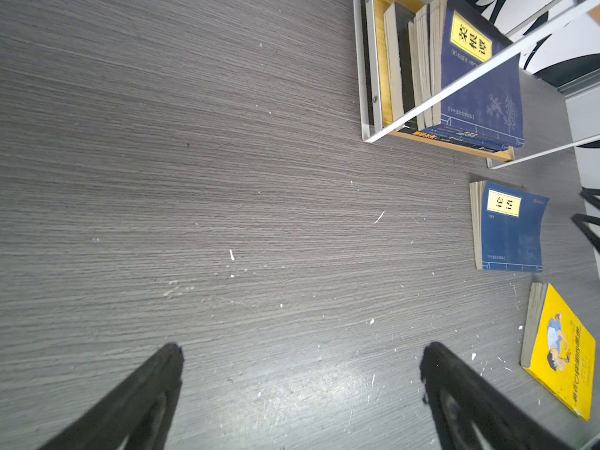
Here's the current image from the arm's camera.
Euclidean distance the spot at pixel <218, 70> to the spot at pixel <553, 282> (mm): 680
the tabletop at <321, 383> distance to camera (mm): 256
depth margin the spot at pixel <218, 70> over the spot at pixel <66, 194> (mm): 62
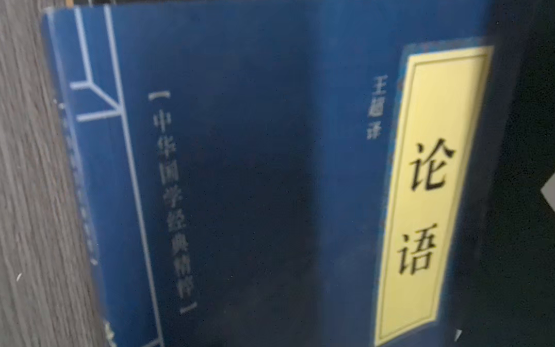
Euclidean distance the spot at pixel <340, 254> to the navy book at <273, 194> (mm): 36
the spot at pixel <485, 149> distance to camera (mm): 147
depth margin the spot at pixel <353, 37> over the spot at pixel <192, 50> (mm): 31
